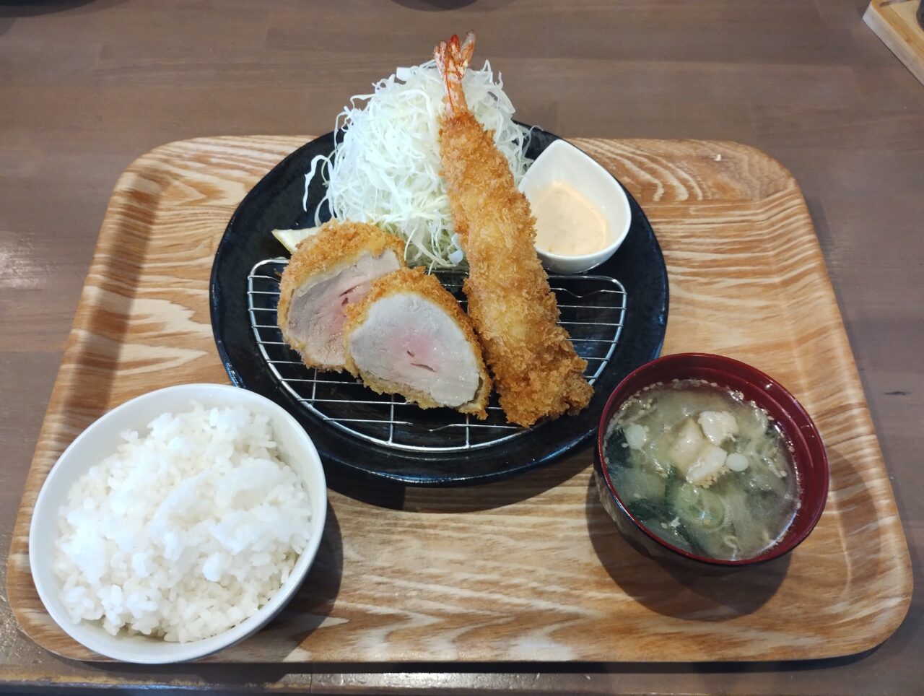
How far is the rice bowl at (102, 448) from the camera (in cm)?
36.8
